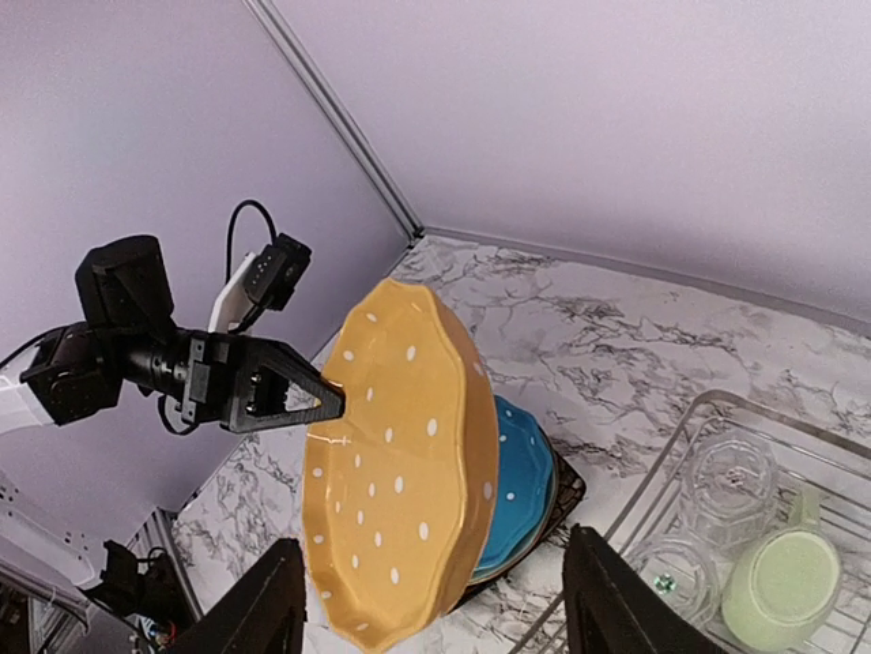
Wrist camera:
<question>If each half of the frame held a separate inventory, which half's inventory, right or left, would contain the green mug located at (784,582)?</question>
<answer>right</answer>
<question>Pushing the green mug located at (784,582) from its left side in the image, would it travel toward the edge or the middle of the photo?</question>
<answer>the edge</answer>
